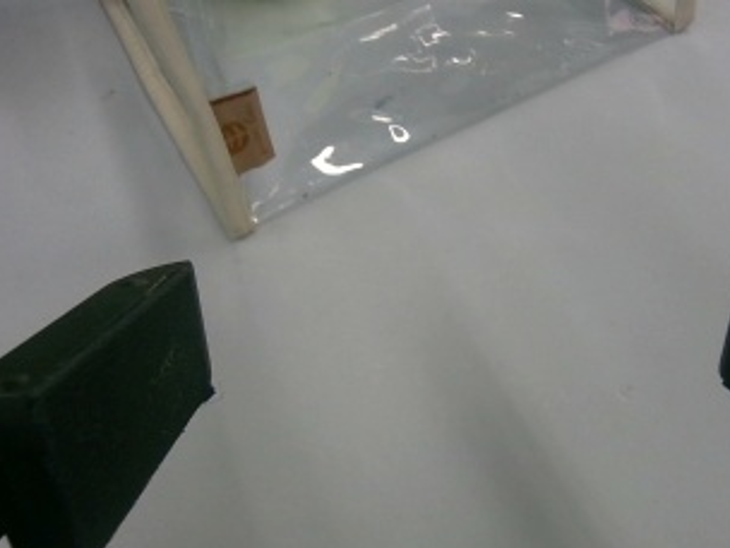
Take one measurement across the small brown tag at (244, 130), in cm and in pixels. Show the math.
Actual size ≈ 1.5 cm
Opposite edges: (225, 137), (266, 123)
Size in the image = √((266 - 225)² + (137 - 123)²) = 43 px
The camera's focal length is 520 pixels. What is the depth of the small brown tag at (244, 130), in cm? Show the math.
Distance = focal length · actual size / size in the image = 520 · 1.5 / 43 = 18.1 cm
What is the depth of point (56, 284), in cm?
20.8
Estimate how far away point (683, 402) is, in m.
0.176
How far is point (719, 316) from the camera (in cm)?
19.1
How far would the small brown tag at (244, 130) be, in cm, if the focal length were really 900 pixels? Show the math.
Distance = focal length · actual size / size in the image = 900 · 1.5 / 43 = 31.4 cm
